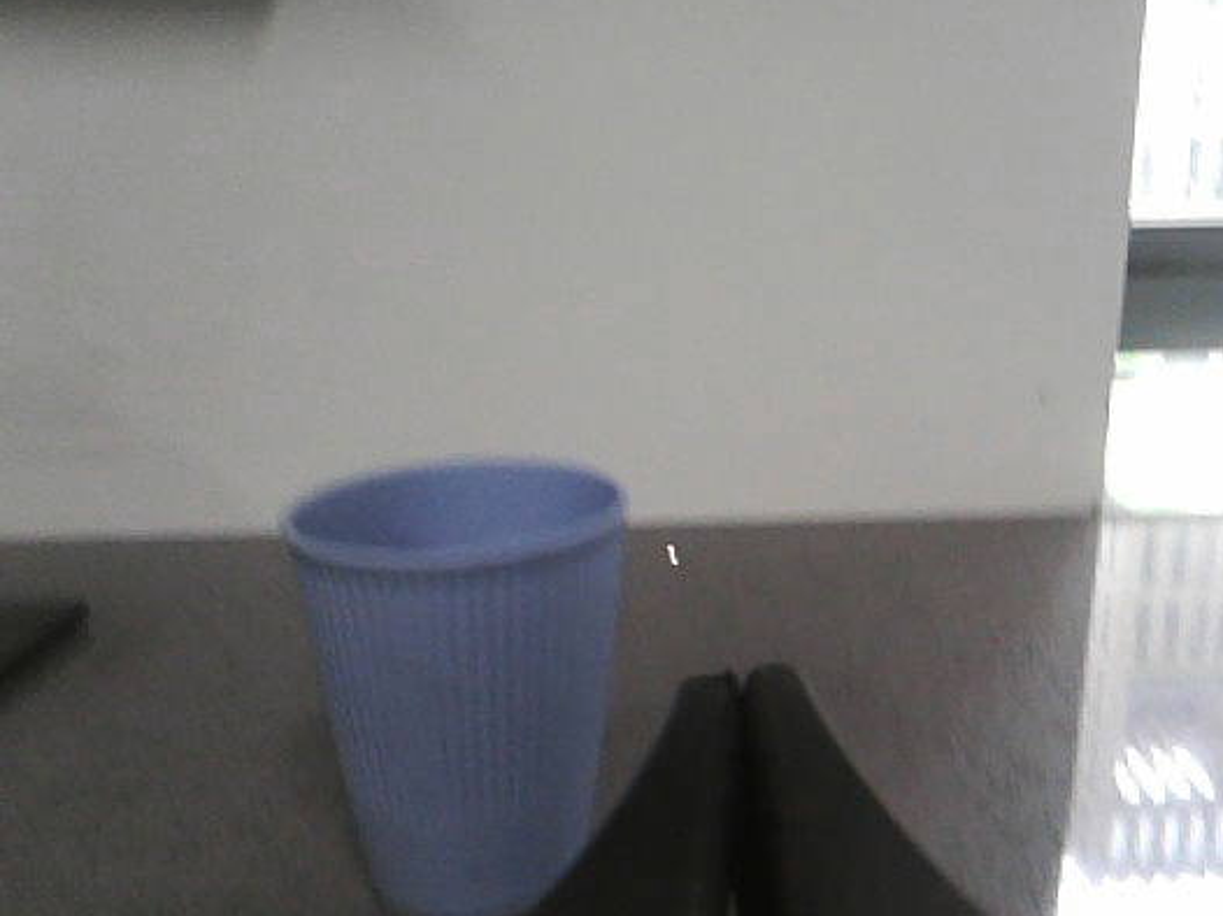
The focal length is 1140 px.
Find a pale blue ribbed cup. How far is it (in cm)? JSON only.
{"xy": [456, 580], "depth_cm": 24.2}
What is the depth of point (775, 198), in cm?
54.8
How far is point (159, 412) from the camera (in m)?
0.557
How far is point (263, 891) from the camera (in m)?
0.304
